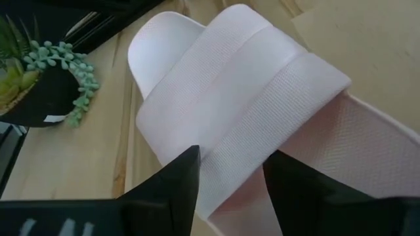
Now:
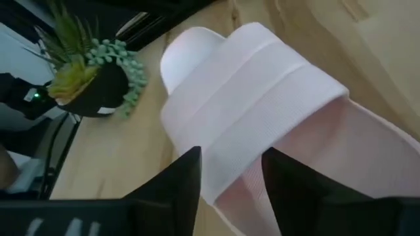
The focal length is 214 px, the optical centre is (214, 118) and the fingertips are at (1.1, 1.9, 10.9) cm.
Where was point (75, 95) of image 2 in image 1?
[13, 104]
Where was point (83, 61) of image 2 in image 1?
[20, 65]
